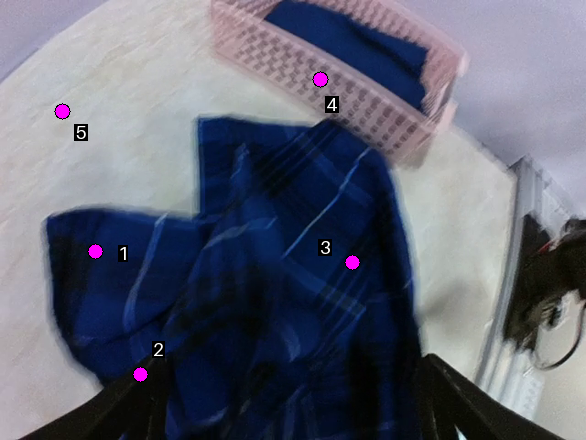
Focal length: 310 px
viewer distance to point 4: 297 mm
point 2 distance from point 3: 215 mm
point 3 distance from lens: 268 mm
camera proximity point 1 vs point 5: Point 1
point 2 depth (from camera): 76 mm
